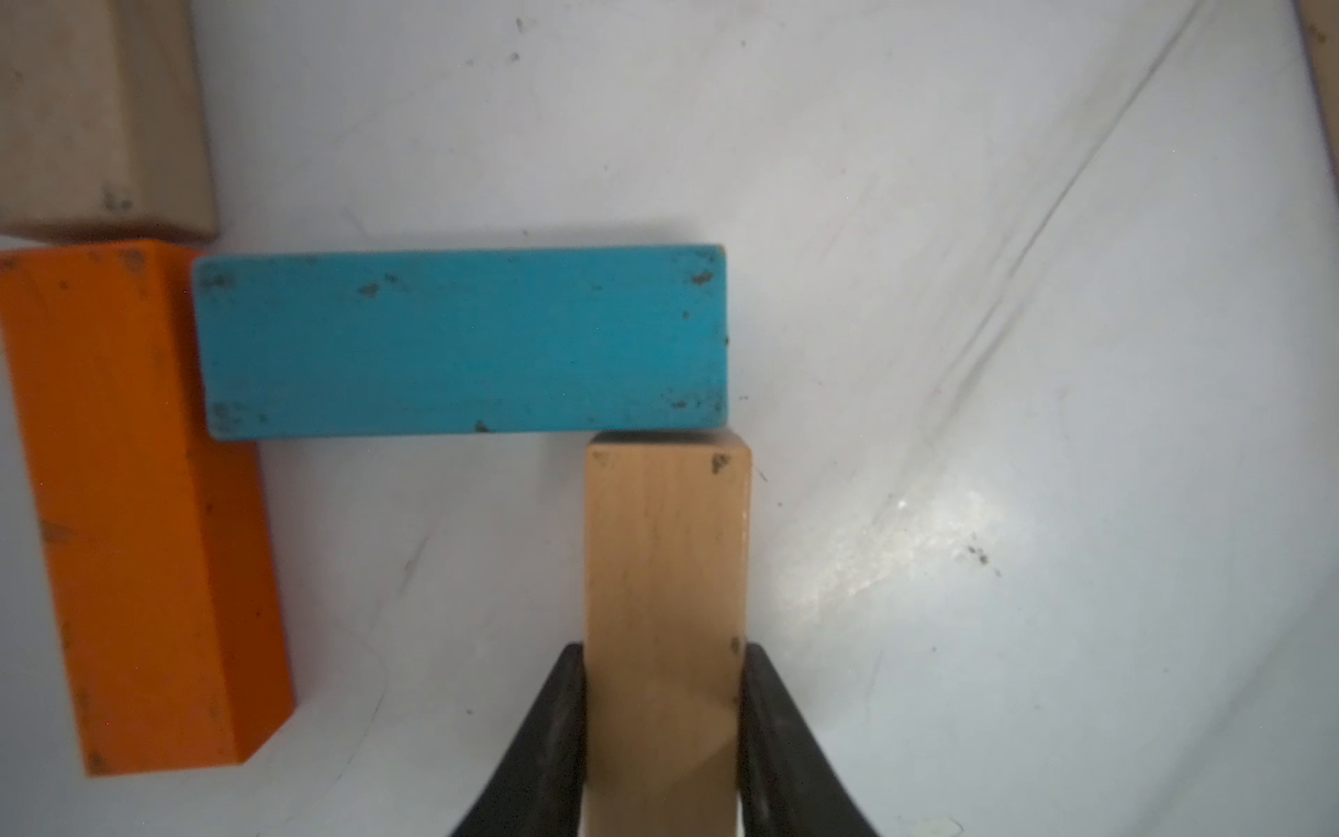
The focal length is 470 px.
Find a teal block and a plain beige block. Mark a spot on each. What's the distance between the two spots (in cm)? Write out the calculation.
Teal block: pixel (464, 340), depth ≈ 7.8 cm
Plain beige block: pixel (667, 579), depth ≈ 7.7 cm
Offset in the image plane ≈ 5.0 cm
Depth offset = 7.8 - 7.7 = 0.1 cm
Distance = sqrt(offset in the image plane^2 + depth offset^2) = sqrt(5.0^2 + 0.1^2) = 5.0 cm
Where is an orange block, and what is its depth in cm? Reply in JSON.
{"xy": [145, 508], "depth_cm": 8.1}
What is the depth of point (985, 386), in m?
0.09
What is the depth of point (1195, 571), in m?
0.10
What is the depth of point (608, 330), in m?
0.08
